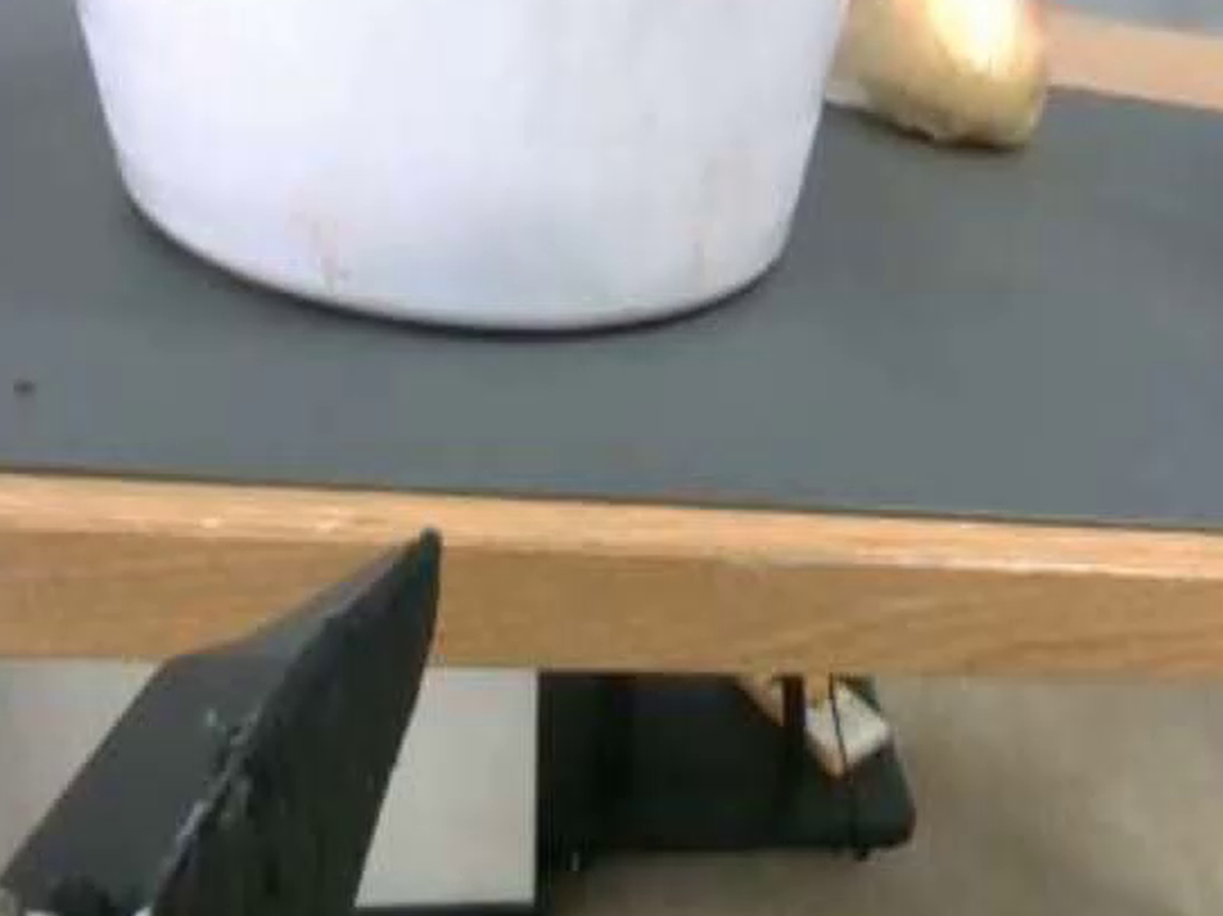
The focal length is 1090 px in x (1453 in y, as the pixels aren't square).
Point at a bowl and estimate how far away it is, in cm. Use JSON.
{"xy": [456, 32], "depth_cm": 23.2}
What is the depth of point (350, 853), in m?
0.108
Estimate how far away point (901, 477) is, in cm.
26.3
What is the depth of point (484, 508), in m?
0.231
